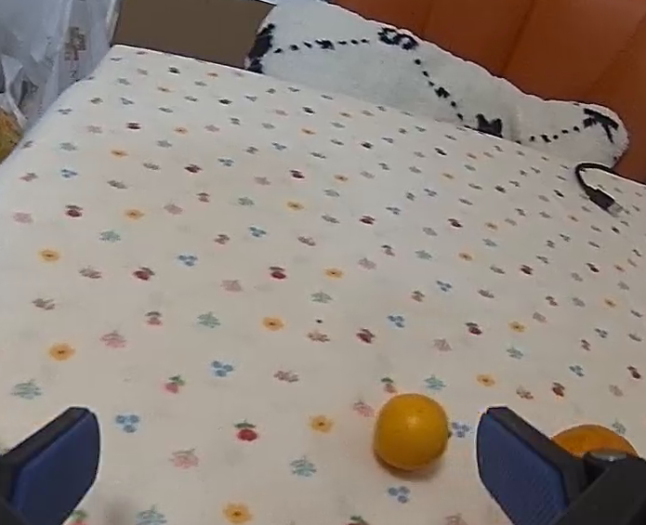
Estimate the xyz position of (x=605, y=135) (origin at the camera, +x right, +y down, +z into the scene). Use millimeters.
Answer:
(351, -156, 798)

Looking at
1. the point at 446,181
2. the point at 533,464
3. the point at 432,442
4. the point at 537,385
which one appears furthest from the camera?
the point at 446,181

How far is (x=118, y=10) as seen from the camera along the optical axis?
1490mm

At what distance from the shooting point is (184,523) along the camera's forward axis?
183mm

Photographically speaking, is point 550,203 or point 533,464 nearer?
point 533,464

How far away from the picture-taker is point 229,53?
5.096 feet

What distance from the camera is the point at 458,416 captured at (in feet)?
0.831

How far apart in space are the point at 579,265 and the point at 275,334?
0.208m

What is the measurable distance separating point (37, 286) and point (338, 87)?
0.600 meters

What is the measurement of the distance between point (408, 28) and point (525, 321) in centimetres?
65.4

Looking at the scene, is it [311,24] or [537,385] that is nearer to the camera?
[537,385]

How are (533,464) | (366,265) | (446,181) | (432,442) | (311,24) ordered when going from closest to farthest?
1. (533,464)
2. (432,442)
3. (366,265)
4. (446,181)
5. (311,24)

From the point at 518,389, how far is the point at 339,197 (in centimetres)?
13.7

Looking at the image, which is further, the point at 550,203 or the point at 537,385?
the point at 550,203

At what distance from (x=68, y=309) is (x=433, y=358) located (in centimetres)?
14.3

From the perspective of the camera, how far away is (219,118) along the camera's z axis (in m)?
0.387

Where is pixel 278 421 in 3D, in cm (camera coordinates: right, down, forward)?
(-1.5, 5.3, 22.5)

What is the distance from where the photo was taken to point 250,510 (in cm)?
19.4

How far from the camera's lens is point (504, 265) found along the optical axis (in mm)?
353

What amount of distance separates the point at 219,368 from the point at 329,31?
657mm

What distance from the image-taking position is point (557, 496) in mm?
107

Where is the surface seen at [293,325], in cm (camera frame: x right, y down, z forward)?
(-1.1, 2.4, 26.6)

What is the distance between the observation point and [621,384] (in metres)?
0.301
